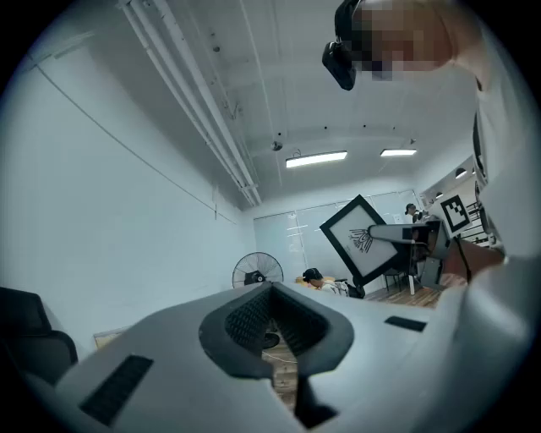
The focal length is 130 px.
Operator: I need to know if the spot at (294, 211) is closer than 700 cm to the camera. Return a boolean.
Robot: True
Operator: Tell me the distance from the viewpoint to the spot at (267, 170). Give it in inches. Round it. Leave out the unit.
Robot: 142
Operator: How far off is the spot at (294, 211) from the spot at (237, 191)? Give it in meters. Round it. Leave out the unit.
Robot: 1.73
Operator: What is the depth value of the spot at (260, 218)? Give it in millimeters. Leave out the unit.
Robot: 3424
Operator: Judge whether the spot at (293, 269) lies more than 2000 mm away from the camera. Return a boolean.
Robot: True
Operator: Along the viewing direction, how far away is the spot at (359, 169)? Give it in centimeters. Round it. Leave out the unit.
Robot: 340
